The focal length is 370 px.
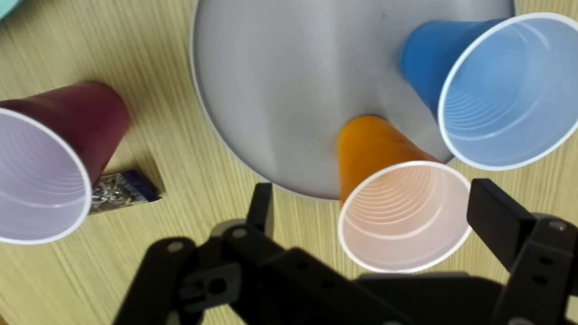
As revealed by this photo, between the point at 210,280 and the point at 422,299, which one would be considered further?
the point at 210,280

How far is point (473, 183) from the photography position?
15.3 centimetres

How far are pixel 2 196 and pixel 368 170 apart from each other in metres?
0.244

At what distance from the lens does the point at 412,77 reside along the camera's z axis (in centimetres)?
27.1

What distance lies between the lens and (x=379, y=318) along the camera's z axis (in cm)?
7.2

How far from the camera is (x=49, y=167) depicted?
28.5 centimetres

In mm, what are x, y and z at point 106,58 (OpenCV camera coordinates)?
(-150, -85, 306)

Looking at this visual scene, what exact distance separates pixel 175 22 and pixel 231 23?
0.146 feet

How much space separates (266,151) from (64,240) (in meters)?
0.236

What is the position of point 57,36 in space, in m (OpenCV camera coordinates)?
(-0.184, -0.101, 0.297)

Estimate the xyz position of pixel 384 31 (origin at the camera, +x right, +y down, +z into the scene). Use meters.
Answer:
(0.079, -0.109, 0.298)

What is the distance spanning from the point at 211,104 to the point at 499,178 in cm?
29.3

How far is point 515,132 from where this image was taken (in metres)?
0.235

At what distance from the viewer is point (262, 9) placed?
290mm

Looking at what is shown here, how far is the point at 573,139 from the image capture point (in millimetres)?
347

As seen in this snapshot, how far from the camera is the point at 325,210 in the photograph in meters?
0.379

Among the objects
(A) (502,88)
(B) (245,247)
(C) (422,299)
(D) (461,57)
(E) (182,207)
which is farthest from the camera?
(E) (182,207)

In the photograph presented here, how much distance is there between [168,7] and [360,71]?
0.536ft

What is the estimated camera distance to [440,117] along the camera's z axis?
20.4 centimetres

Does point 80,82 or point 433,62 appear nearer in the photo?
point 433,62

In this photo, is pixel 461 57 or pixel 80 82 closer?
pixel 461 57

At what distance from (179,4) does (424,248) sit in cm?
26.5

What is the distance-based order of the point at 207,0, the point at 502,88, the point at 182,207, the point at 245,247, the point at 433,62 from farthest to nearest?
the point at 182,207 → the point at 207,0 → the point at 502,88 → the point at 433,62 → the point at 245,247
